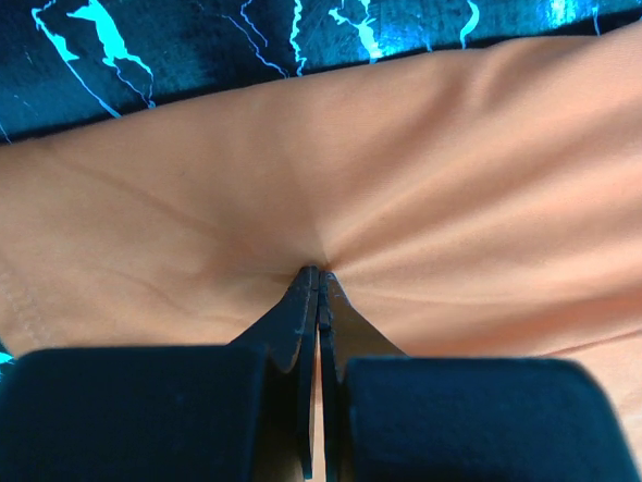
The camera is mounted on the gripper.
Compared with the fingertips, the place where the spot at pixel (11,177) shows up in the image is higher.
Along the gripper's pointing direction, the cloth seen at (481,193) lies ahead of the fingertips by 0.7 inches.
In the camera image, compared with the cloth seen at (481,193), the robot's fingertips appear lower.
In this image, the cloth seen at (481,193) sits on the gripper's right.
